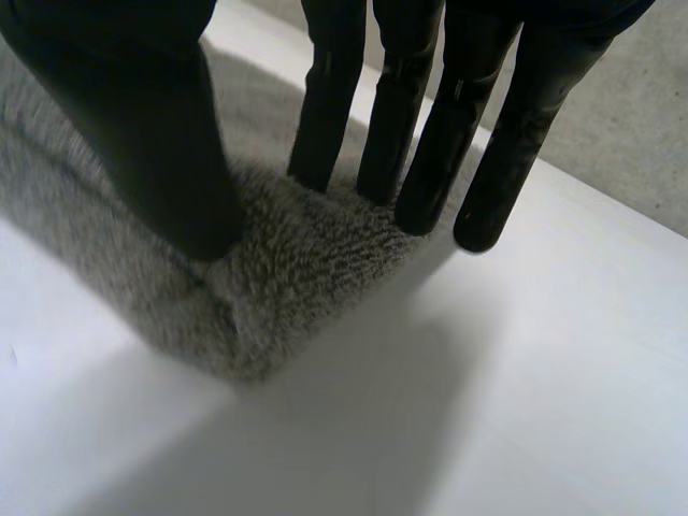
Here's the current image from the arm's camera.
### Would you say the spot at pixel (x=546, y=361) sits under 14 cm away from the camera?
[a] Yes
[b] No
[b]

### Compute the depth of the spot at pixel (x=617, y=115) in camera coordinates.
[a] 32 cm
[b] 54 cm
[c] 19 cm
[b]

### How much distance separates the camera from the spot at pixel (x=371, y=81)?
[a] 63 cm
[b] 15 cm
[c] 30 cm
[a]

